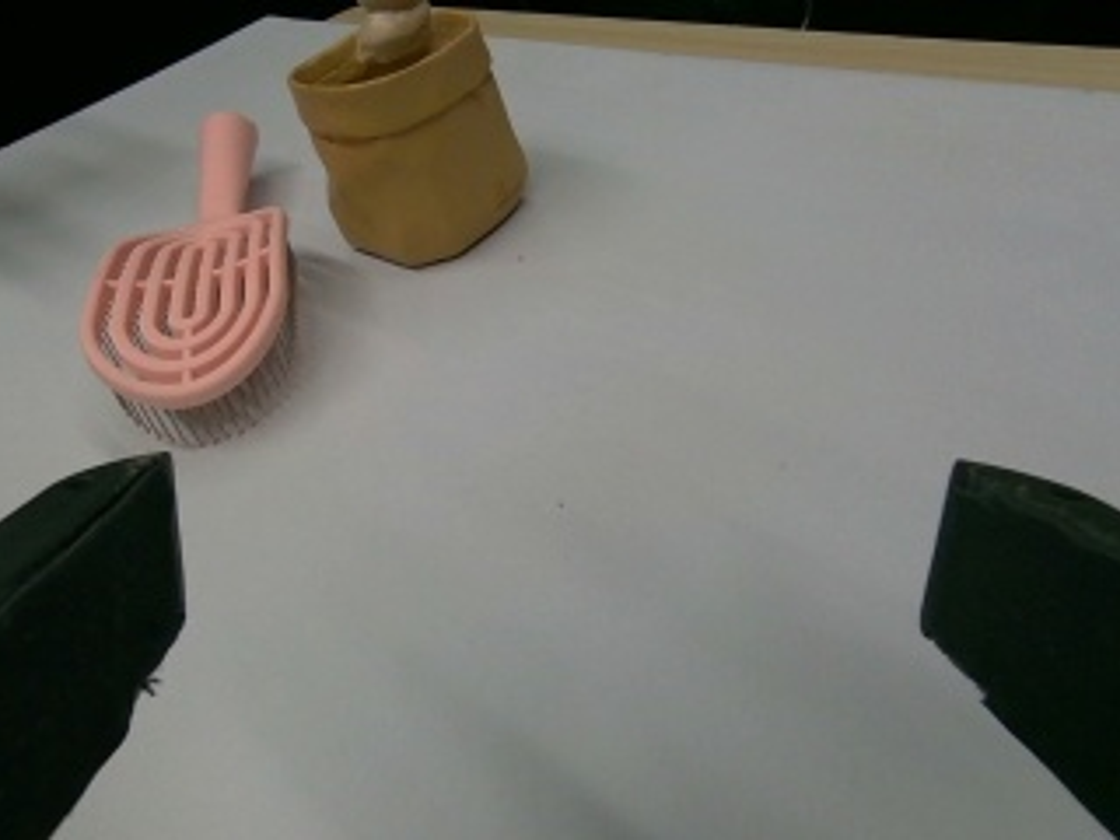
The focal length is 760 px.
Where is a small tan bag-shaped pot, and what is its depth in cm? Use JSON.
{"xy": [414, 145], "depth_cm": 27.7}
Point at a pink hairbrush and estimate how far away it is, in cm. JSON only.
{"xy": [201, 306], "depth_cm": 26.4}
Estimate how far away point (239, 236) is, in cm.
29.6
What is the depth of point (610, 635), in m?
0.180
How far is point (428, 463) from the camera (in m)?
0.234
